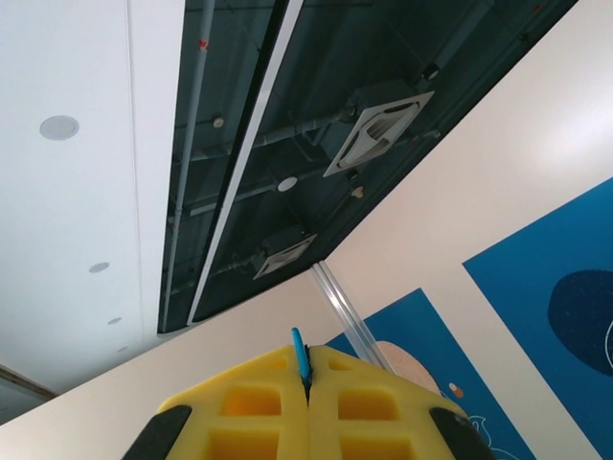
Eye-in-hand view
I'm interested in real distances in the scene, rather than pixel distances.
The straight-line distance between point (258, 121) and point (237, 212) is 200cm.
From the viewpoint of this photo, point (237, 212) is 407cm away.
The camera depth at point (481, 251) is 63cm.
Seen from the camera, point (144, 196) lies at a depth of 222cm.
